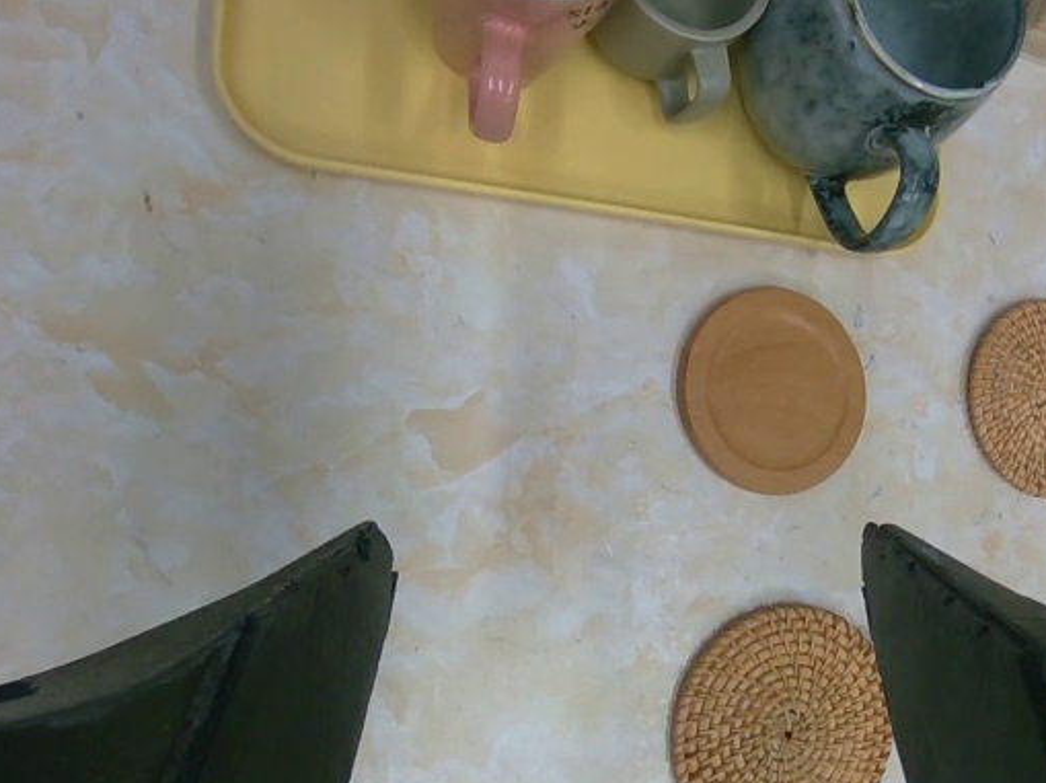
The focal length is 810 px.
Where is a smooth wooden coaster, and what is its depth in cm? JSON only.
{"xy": [769, 381], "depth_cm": 34.8}
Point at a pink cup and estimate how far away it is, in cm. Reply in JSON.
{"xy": [510, 9], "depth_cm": 23.9}
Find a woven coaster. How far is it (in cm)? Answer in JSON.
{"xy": [779, 720], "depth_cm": 34.3}
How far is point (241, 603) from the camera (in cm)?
10.5
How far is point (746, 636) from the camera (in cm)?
34.0
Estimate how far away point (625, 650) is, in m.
0.327
